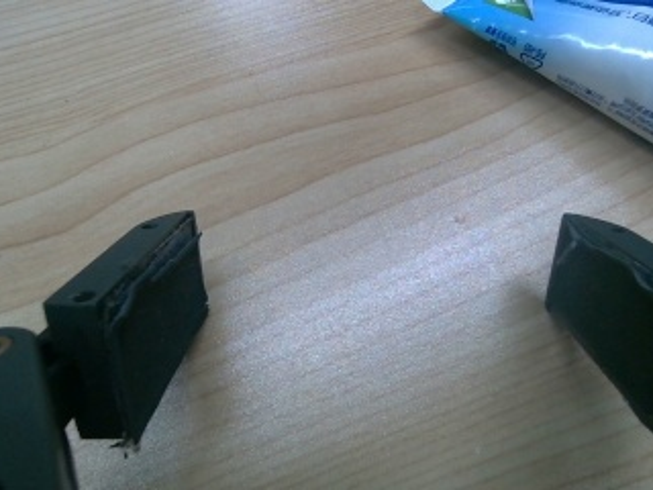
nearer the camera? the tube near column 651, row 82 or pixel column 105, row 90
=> tube near column 651, row 82
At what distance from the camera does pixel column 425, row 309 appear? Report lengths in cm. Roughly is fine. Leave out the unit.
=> 10
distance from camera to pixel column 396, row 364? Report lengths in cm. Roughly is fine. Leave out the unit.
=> 10
